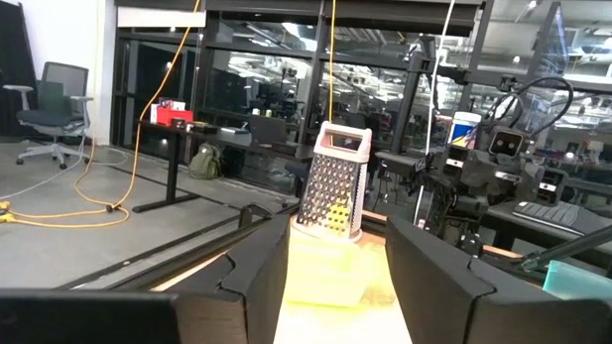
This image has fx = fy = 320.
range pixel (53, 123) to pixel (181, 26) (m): 1.8
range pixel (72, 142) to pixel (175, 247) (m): 2.7
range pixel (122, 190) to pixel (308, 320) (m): 3.2
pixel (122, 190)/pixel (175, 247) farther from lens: pixel (122, 190)
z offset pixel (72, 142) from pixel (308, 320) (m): 3.4
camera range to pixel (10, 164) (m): 3.2
